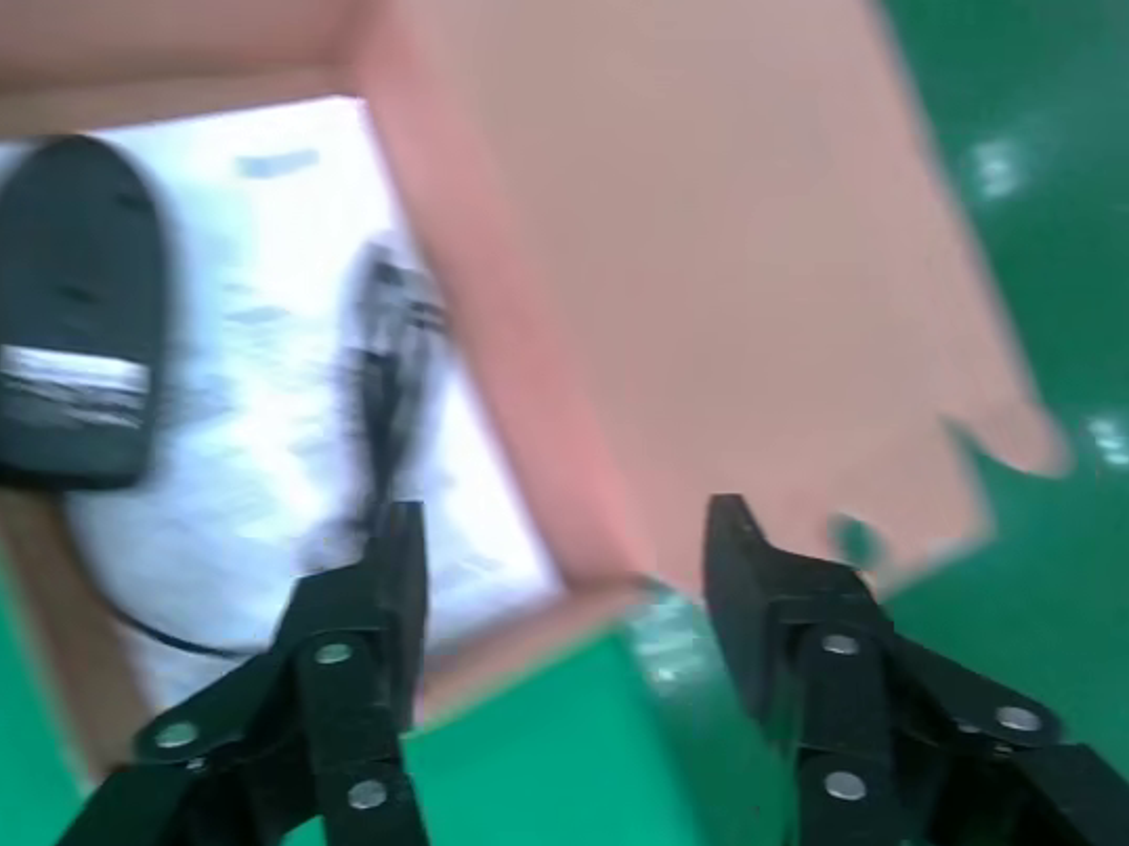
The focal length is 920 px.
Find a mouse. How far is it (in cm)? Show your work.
Location: (66, 311)
Opposite edges: (51, 492), (77, 134)
Span in the image = sqrt((77 - 51)**2 + (492 - 134)**2) = 359 px
True span ~ 11.8 cm
Depth = focal length * true span / span in the image = 920 * 11.8 / 359 = 30.2 cm
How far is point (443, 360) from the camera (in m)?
0.361
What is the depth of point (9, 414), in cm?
27.3
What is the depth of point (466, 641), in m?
0.339
